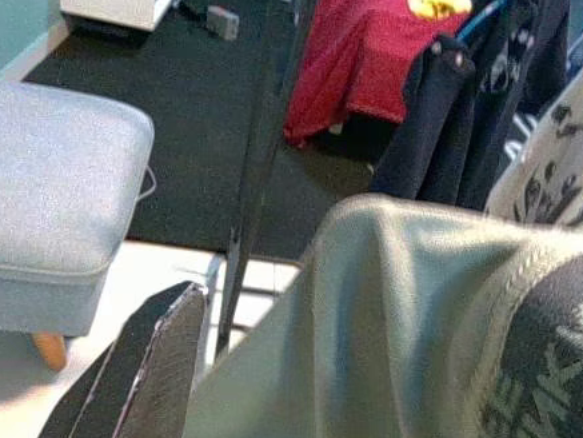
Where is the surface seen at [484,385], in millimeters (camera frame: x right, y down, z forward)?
(33, 28, 89)

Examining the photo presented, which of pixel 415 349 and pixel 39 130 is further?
pixel 39 130

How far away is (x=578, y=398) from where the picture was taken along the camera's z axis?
0.230 feet

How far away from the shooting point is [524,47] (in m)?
0.714

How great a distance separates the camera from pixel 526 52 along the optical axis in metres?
0.716

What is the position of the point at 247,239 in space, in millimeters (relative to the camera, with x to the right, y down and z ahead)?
(-70, 33, 889)

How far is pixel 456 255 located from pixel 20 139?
1019 mm

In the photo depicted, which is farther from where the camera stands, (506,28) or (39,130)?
(39,130)

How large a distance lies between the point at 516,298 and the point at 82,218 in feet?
2.800

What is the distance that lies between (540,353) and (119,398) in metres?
0.061

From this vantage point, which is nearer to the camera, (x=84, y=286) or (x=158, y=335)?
(x=158, y=335)

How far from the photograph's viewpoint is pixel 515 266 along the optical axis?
0.092m

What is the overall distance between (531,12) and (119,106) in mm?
848

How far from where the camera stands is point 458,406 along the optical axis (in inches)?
3.98

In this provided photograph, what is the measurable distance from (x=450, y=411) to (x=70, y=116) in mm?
1111

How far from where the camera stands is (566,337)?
0.247ft

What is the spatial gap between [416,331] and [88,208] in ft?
2.765

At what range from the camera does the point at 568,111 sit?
2.777ft

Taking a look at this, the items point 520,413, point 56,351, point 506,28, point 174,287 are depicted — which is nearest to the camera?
point 520,413

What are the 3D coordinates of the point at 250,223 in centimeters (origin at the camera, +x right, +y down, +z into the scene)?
(-6.6, 0.7, 88.4)

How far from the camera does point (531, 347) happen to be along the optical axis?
3.18 inches

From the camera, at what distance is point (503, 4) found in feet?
2.287

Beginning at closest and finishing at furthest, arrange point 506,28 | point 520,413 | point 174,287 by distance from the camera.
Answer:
1. point 520,413
2. point 174,287
3. point 506,28
